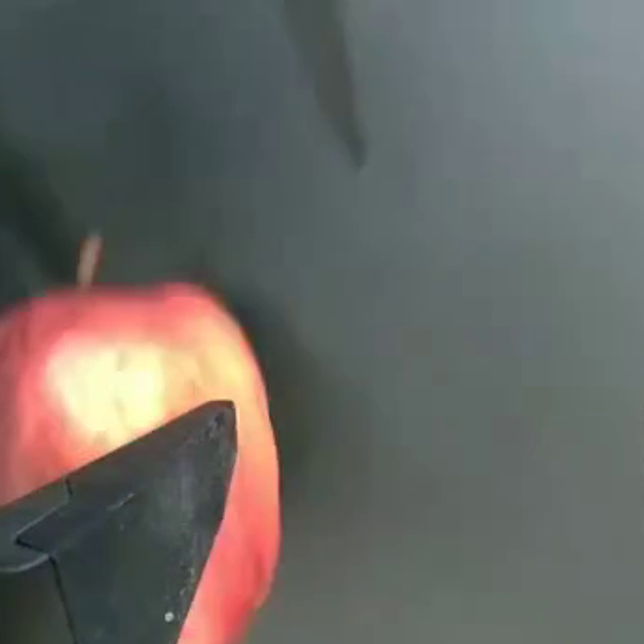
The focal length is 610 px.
- Is the apple at (x=71, y=446) less than 3.4 centimetres from the gripper's fingertips?
a) Yes b) No
- b
